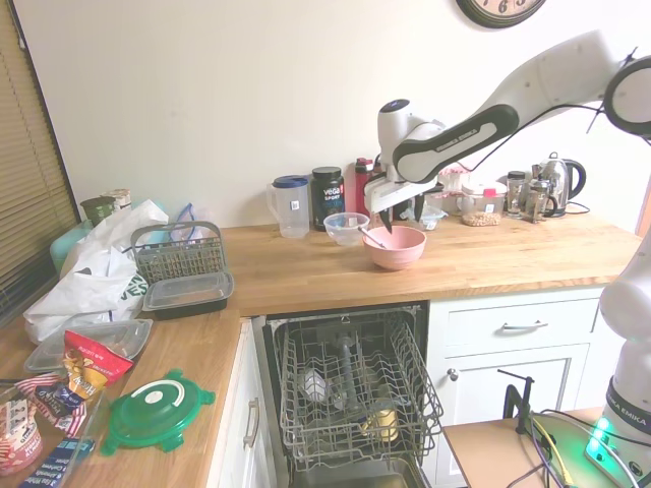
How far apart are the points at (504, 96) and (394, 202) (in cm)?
38.8
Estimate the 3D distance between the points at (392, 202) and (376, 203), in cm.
4.6
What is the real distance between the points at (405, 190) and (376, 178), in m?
0.092
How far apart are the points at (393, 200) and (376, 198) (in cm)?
5.2
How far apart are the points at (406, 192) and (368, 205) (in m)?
0.105
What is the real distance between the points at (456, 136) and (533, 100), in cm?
13.6
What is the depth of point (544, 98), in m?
0.672
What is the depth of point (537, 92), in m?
0.672
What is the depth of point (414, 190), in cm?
103.4
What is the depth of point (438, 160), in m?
0.789
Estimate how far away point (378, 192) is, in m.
0.988
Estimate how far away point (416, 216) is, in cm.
110.9
